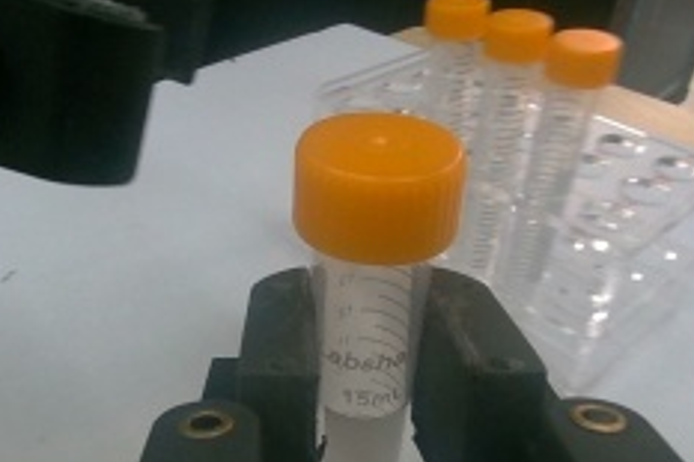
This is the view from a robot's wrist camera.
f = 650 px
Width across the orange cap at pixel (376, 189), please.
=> Around 0.018 m.
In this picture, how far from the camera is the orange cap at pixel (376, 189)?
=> Around 0.065 m.
